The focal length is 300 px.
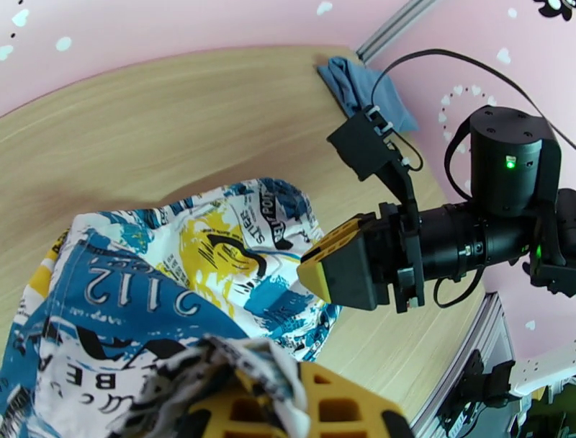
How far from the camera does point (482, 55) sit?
47.6 cm

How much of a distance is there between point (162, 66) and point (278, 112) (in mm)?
196

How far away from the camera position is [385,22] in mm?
580

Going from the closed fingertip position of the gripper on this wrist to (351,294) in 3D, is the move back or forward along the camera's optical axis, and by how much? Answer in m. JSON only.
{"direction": "forward", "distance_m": 0.128}

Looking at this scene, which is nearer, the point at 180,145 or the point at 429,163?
the point at 180,145

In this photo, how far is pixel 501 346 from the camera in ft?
2.012

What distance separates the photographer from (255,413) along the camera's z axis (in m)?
0.067

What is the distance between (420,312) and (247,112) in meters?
0.429

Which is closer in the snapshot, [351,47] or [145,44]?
[145,44]

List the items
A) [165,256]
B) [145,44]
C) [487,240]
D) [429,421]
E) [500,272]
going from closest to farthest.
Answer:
1. [487,240]
2. [165,256]
3. [145,44]
4. [429,421]
5. [500,272]

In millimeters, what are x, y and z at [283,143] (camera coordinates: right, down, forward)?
(-12, -118, 432)

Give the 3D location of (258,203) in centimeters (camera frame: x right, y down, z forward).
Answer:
(-3.7, -2.4, 34.5)

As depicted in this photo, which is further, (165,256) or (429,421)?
(429,421)

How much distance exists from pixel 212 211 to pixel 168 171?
3.28 inches

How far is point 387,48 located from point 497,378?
792 mm

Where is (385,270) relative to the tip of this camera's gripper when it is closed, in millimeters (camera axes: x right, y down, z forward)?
(66, -15, 123)

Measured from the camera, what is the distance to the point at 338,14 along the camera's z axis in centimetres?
48.7

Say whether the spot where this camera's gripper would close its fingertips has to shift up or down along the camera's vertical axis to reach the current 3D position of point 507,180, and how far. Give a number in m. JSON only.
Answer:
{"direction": "up", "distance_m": 0.076}

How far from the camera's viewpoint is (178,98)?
1.203 feet

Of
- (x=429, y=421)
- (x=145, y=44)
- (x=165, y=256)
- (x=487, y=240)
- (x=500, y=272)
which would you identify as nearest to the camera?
(x=487, y=240)

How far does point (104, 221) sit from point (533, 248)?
366mm

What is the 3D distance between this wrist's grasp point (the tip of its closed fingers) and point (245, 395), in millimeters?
27

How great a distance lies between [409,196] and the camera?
0.204 m

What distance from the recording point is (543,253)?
0.524ft

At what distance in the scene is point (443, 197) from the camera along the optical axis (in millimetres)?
625

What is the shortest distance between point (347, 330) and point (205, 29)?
0.487m

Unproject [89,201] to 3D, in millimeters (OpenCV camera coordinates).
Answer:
(-221, -26, 274)
